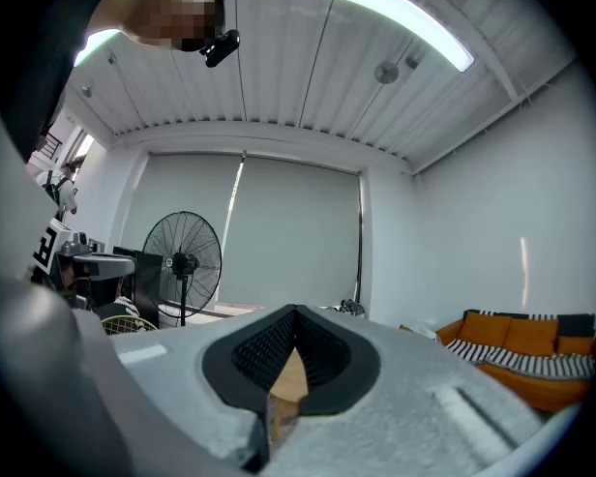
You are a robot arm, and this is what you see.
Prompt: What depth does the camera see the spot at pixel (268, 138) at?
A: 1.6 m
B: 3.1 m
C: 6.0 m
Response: A

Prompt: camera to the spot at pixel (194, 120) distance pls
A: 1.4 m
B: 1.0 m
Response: A

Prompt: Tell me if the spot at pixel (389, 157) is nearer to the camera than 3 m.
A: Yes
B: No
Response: A

